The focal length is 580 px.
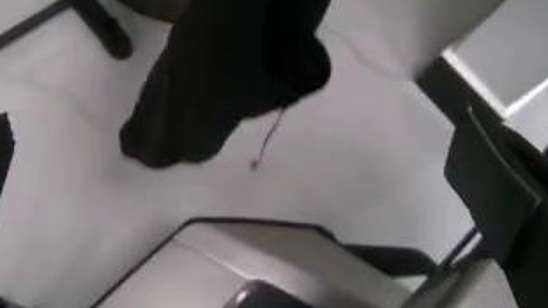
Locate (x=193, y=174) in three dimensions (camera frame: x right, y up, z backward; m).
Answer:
(-0.127, -0.032, -0.895)

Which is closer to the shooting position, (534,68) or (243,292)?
(243,292)

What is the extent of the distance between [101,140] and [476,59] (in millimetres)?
599

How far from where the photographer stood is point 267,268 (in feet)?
2.03

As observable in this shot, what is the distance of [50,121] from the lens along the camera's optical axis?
2.847 feet

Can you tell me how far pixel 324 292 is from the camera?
2.053 ft

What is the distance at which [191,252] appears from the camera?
0.60 m

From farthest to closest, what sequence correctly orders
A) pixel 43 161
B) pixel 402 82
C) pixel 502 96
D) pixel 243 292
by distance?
pixel 402 82
pixel 502 96
pixel 43 161
pixel 243 292

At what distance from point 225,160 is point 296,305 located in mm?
352

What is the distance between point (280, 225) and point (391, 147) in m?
0.41

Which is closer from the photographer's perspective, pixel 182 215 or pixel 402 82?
pixel 182 215

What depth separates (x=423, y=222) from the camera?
38.71 inches

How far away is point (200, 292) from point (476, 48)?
599 mm

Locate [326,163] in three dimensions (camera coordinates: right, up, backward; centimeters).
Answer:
(8.2, -1.6, -97.1)

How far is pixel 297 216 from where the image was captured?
36.43 inches

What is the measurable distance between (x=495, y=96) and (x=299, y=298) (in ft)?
1.74

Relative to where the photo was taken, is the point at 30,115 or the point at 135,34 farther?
the point at 135,34

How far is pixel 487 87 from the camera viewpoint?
3.165ft

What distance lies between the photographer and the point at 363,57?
3.483 ft

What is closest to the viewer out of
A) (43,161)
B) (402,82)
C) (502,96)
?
(43,161)

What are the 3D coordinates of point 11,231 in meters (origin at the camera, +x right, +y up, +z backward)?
(-0.381, -0.113, -0.792)

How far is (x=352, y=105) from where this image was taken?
40.27 inches

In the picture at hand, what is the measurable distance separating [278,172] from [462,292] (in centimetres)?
57.2
